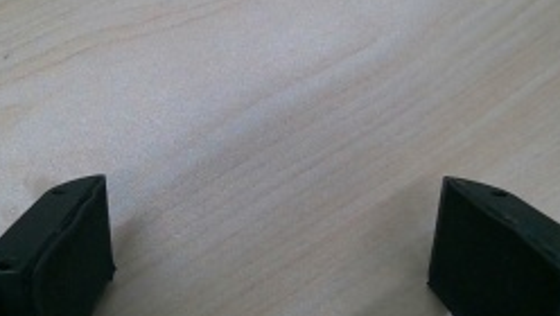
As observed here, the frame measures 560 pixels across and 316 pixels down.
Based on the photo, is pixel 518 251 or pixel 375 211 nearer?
pixel 518 251

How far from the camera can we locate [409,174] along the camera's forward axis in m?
0.12

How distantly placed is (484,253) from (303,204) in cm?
4.1

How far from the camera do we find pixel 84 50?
4.77 inches

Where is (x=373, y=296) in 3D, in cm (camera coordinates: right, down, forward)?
(2.0, 3.0, 10.7)

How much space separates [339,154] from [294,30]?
35mm

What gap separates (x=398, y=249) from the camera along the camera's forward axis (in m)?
0.11

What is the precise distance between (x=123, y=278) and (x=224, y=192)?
0.03 m

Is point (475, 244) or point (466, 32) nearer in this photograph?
point (475, 244)

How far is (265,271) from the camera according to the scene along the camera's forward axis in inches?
4.19

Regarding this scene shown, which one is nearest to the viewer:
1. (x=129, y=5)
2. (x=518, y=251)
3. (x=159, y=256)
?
(x=518, y=251)

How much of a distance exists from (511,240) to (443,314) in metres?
0.04

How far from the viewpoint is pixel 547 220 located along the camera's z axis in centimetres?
7.9

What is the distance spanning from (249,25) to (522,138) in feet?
0.23

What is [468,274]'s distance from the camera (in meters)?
0.09

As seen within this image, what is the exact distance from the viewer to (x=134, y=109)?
4.61 inches

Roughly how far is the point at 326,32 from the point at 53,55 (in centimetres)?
7.0

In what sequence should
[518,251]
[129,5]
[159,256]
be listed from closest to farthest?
1. [518,251]
2. [159,256]
3. [129,5]

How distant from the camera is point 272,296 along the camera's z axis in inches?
4.13

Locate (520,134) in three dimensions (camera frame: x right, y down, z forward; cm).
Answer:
(5.7, -0.5, 12.3)

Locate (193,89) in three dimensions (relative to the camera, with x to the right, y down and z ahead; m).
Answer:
(-0.022, -0.017, 0.120)

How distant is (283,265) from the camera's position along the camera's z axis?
10.7cm
